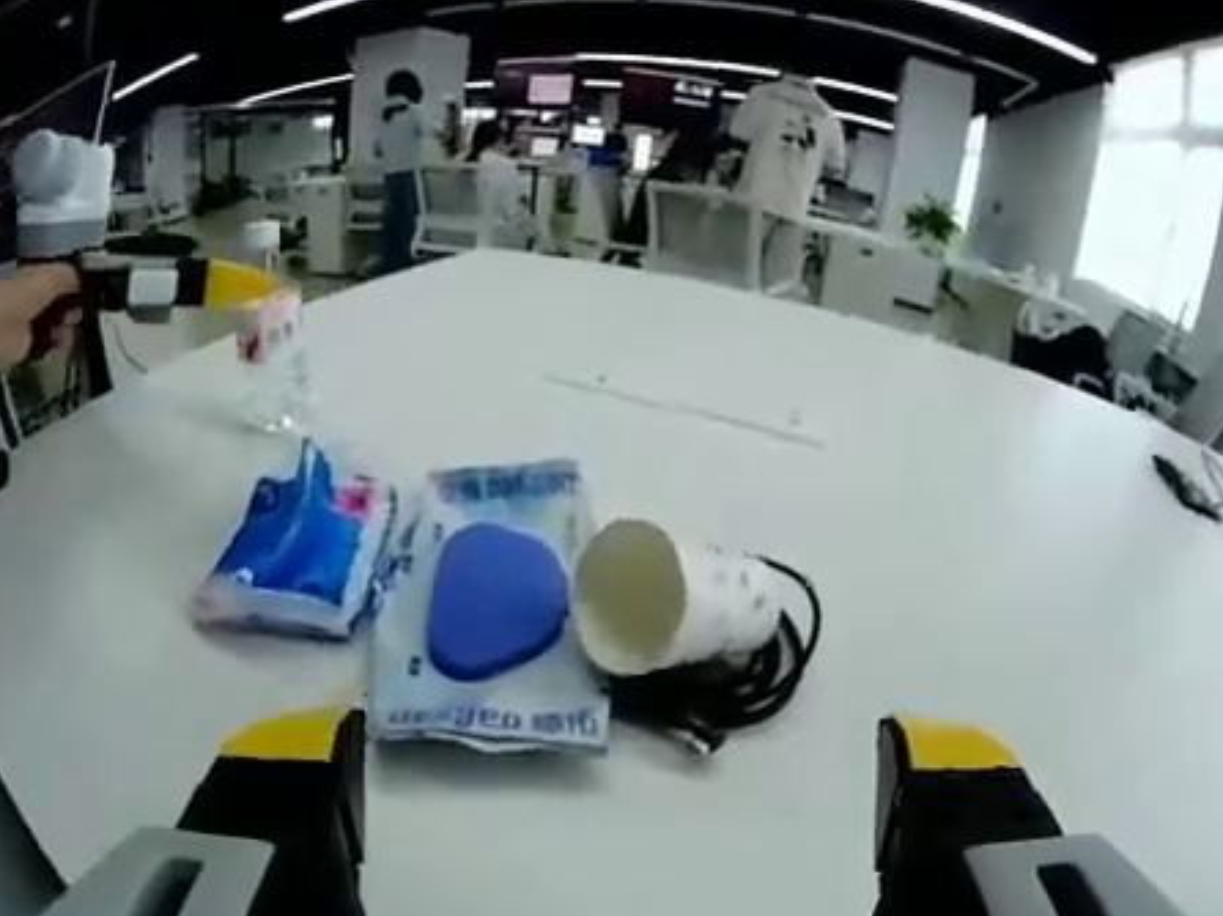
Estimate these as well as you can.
**Question:** Would you say the smaller blue packet located at 297,571 or the paper cup located at 662,604 is farther from the camera?
**Answer:** The smaller blue packet, by depth.

**Question:** how long is the paper cup located at 662,604
**Answer:** I'd put the paper cup located at 662,604 at 9.7 cm.

